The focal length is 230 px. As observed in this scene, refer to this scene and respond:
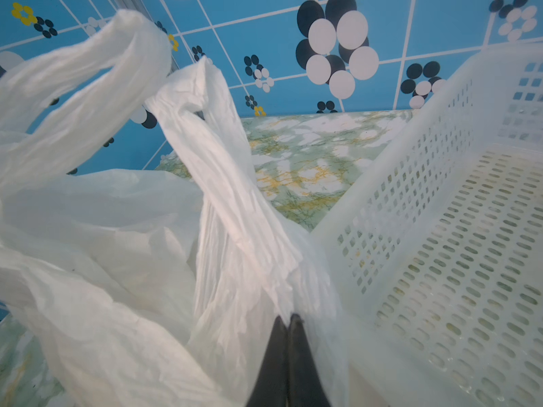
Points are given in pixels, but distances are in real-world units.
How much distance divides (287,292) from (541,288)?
0.241 m

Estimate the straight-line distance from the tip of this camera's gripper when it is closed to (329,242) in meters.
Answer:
0.089

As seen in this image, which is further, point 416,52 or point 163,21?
point 163,21

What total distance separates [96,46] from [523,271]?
1.125 ft

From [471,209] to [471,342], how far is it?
0.133m

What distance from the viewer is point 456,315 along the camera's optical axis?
0.626 feet

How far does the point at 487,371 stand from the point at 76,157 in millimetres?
308

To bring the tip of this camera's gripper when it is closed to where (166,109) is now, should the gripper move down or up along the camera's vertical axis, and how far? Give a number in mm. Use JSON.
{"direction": "up", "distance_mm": 93}

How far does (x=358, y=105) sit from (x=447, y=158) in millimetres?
269

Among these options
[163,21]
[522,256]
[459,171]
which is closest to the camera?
[522,256]

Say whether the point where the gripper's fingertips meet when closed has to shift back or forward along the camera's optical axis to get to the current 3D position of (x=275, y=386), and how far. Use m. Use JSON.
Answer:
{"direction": "back", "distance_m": 0.035}

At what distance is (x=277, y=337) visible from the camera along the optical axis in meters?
0.078

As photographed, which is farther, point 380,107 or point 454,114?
point 380,107

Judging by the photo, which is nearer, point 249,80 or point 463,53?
point 463,53

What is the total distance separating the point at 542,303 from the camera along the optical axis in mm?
173

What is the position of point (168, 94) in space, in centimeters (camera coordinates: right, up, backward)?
(-5.4, 5.4, -12.2)

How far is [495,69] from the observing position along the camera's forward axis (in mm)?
236

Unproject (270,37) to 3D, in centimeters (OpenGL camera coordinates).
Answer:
(0.0, 32.4, -46.2)

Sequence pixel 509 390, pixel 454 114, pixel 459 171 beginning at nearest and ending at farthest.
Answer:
pixel 509 390, pixel 454 114, pixel 459 171

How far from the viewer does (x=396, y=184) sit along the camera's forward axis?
20.4 cm

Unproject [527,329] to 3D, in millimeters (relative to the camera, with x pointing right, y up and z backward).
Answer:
(201, -94, -168)

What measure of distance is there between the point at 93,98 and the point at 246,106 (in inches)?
21.65

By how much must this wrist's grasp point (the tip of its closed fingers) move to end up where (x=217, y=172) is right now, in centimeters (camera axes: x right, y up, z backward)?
(-3.0, 6.1, -1.1)

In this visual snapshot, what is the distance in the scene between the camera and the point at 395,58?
0.380 meters

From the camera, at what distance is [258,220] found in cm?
9.8

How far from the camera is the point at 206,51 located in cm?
56.4

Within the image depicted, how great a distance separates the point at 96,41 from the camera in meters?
0.112
